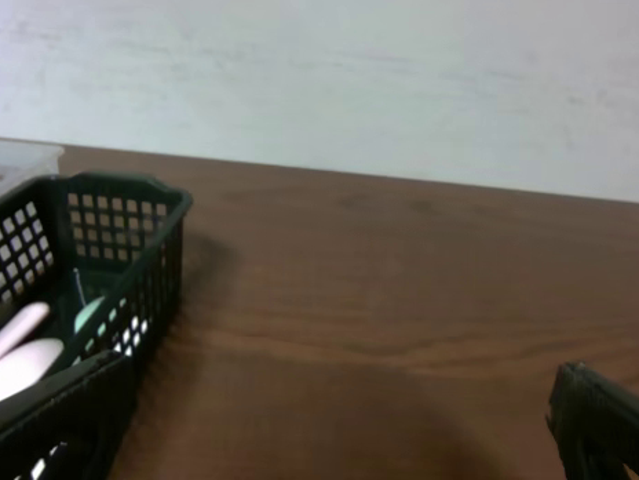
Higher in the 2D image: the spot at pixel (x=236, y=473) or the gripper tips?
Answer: The gripper tips
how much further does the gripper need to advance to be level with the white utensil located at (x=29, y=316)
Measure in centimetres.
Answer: 19.1 cm
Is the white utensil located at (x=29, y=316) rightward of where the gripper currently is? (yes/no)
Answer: No
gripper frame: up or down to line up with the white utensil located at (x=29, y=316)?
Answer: Down
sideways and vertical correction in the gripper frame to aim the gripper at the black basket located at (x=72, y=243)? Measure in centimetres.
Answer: 22.0 cm to the left and 9.0 cm down
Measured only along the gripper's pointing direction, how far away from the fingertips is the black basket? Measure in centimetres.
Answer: 25.3 cm
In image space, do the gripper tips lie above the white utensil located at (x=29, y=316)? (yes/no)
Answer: No
